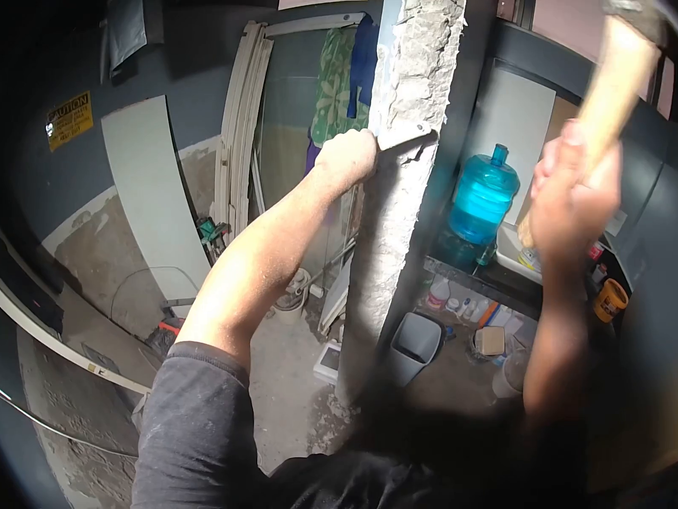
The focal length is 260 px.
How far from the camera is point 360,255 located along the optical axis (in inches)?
27.29

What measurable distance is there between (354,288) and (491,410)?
1.472 meters

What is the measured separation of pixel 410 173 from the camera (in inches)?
20.25

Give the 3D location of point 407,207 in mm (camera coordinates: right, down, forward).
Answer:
(150, -105, 561)

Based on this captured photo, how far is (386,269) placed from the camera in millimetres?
680

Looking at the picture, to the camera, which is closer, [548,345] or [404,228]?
[548,345]

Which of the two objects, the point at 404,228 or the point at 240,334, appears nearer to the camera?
the point at 240,334

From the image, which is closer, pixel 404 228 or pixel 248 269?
pixel 248 269

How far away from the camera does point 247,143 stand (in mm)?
1674

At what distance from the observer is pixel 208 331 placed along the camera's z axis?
214 mm

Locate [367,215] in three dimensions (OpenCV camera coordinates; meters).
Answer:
(0.068, -0.094, 0.627)

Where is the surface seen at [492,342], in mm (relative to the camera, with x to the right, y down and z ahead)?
(1018, 579, 1453)

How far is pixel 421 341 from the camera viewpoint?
1506 mm

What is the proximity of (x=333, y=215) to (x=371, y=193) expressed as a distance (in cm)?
130.1

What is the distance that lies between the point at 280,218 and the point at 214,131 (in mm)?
1712

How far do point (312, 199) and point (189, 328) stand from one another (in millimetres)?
205

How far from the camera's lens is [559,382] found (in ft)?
0.660

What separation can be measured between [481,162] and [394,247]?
72.3 centimetres

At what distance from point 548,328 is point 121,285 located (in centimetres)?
208.4

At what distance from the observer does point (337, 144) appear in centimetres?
36.7

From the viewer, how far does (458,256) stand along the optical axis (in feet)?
3.826
